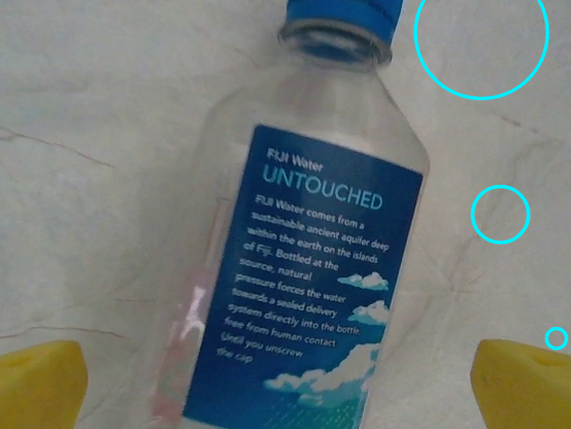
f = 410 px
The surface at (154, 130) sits 5.0 inches from the camera.
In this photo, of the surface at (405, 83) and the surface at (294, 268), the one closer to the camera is the surface at (294, 268).
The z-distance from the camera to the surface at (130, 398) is 5.2 inches.
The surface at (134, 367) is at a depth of 5.1 inches.
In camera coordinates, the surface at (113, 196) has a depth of 5.0 inches.
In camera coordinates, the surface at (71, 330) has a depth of 4.9 inches.
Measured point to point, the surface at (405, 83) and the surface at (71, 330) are 5.5 inches apart.
